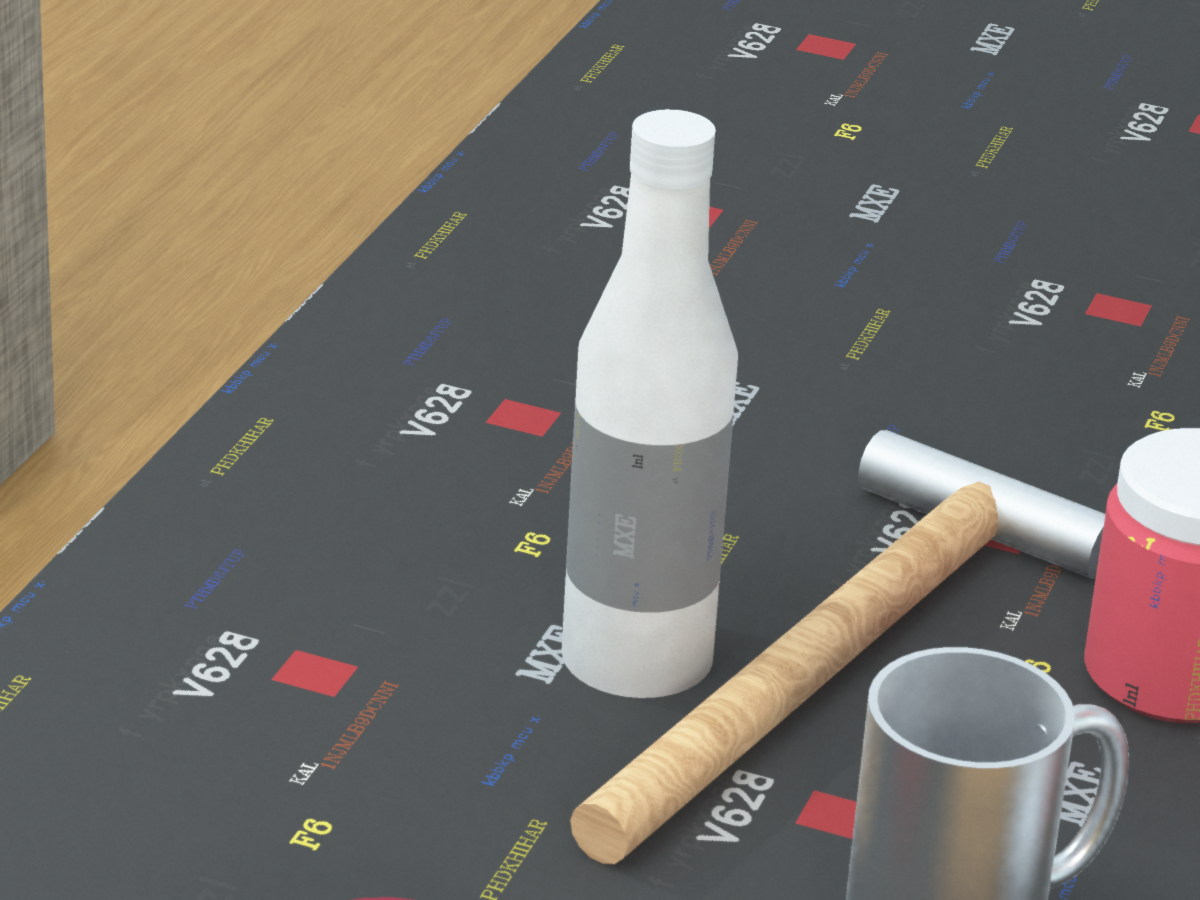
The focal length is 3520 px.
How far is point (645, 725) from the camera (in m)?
1.352
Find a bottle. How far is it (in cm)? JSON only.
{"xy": [652, 434], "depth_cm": 130.5}
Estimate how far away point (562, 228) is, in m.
1.695
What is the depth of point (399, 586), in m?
1.425
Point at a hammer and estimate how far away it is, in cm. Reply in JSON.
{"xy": [841, 626], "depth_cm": 137.5}
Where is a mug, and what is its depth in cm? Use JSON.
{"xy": [974, 807], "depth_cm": 115.9}
